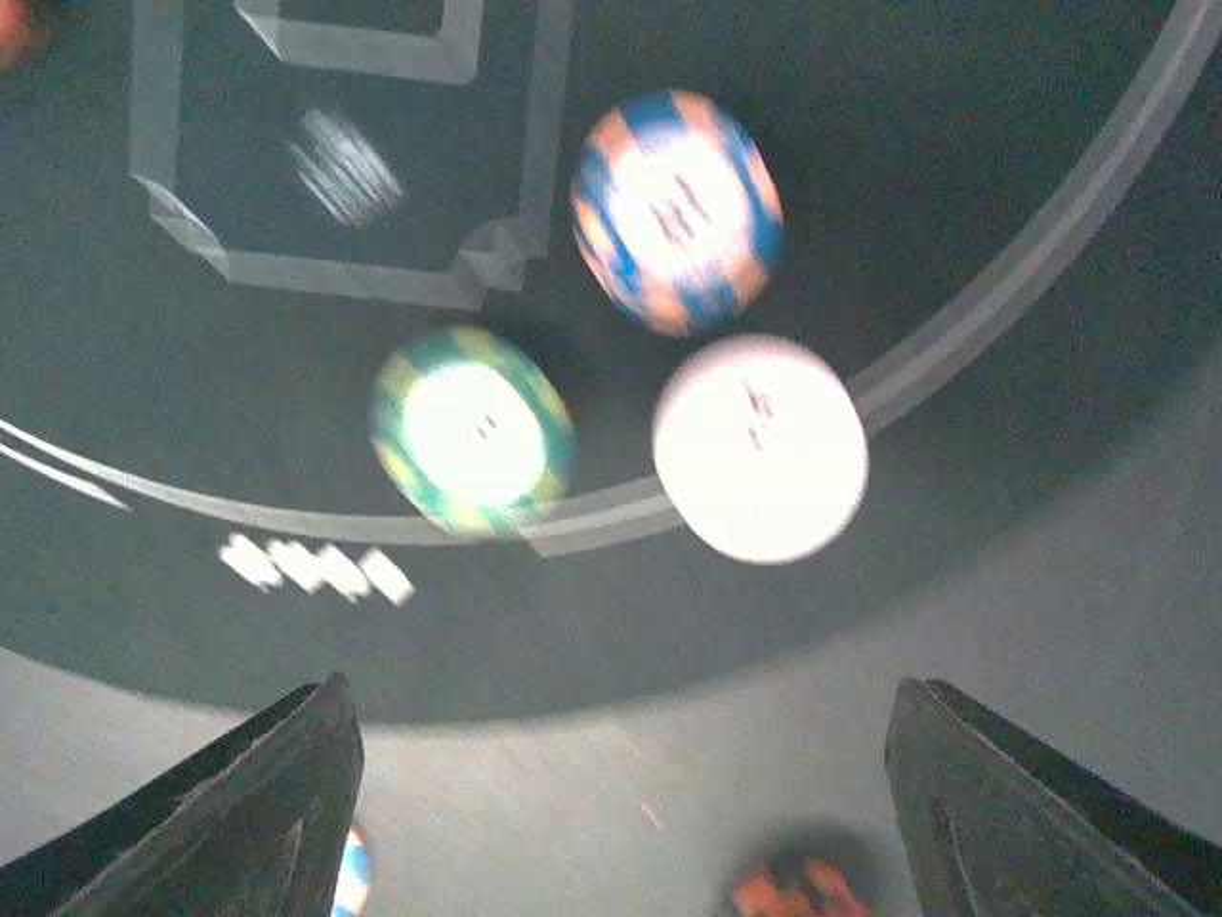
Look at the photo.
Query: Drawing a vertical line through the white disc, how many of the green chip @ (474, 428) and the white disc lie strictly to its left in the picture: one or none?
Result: one
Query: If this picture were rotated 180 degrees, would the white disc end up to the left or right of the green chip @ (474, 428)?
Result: left
